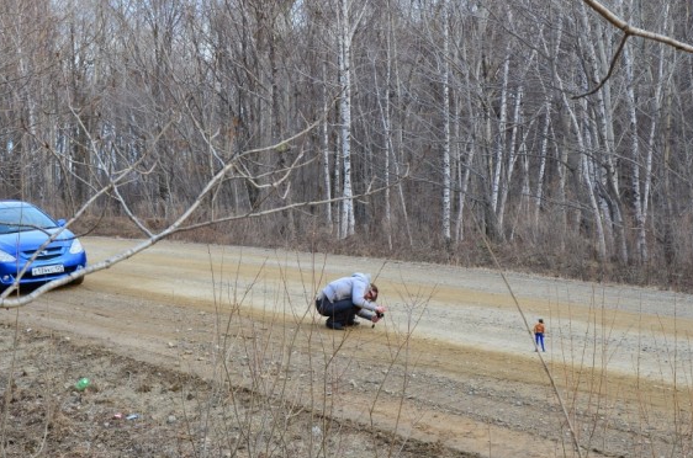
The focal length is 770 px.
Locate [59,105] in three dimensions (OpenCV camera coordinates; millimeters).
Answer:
(-3538, -1529, 9434)

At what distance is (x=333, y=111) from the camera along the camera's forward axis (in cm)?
2434

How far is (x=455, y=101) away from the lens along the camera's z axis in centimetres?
2174

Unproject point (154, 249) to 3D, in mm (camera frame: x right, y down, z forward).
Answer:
(-4526, 480, 18055)

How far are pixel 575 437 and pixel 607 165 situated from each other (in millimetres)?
15436

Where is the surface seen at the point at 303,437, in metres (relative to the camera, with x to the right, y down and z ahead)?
(-0.35, 1.71, 6.26)

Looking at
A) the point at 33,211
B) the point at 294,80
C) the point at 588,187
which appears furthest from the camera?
the point at 294,80

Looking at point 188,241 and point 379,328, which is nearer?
point 379,328

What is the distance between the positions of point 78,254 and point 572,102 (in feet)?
37.9

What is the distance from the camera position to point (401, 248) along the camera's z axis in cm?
1855

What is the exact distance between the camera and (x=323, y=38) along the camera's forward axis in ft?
77.0

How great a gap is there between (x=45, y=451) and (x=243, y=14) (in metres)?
21.0

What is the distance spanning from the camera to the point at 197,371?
7843 millimetres

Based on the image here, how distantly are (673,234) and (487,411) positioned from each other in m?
9.67

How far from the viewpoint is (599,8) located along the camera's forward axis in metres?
1.66

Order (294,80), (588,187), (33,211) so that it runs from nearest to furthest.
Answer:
1. (33,211)
2. (588,187)
3. (294,80)

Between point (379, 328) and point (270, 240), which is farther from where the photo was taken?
point (270, 240)

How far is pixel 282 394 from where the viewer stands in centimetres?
425

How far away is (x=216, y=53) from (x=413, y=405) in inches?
872

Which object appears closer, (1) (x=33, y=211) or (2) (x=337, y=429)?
(2) (x=337, y=429)

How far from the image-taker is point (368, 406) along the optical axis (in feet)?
22.4

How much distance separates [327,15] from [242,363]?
55.6 feet

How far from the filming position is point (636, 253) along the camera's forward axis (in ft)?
51.9
